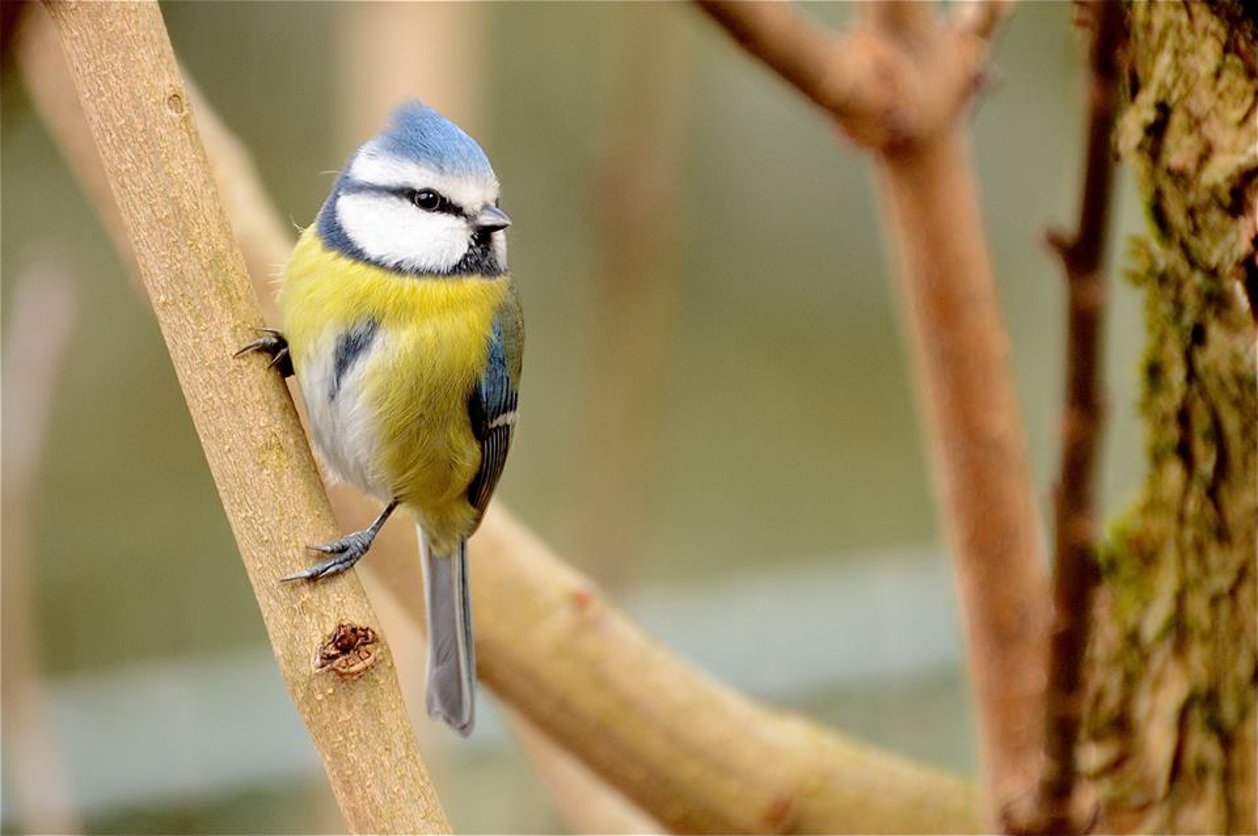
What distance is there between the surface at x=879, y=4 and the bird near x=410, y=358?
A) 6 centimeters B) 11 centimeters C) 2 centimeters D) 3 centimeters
B)
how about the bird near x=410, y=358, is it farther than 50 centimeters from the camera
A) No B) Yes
A)
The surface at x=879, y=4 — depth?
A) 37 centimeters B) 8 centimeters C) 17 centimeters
A)
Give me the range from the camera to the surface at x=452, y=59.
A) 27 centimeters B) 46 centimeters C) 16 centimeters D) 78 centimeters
B)
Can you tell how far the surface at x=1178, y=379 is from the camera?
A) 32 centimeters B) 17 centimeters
A)
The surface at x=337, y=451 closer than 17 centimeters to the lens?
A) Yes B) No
B)
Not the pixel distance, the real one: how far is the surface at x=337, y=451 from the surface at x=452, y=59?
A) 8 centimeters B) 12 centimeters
B)
